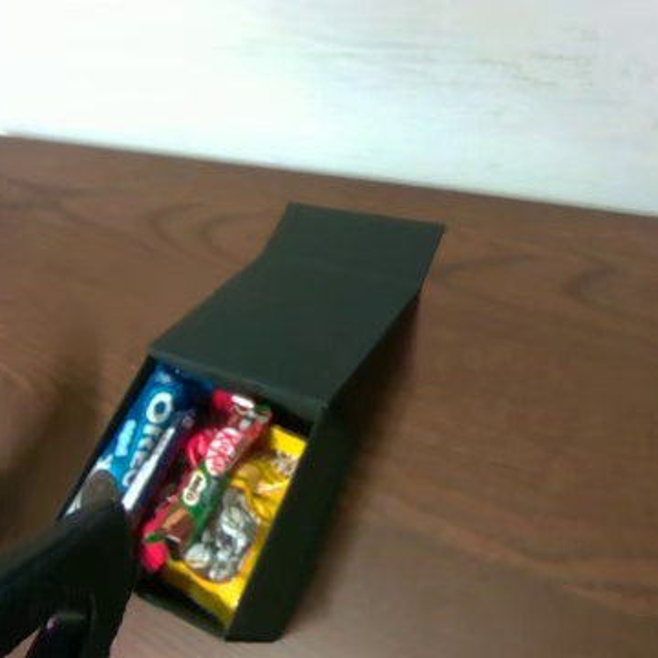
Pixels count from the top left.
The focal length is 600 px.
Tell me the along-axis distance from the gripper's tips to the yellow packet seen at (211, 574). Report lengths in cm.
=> 26.8 centimeters
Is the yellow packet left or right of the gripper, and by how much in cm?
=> left 15.9 centimeters
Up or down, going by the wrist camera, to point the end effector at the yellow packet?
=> down
